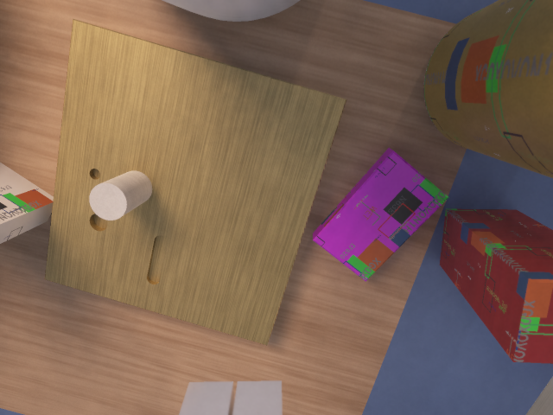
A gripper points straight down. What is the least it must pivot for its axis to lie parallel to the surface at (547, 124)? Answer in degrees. 0°
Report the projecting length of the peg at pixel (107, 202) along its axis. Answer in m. 0.03m
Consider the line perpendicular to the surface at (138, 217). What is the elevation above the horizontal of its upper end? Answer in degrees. 90°
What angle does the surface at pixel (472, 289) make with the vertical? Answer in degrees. 0°
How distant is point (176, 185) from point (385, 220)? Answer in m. 0.11m
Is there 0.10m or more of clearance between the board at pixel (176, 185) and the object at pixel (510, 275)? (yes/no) No
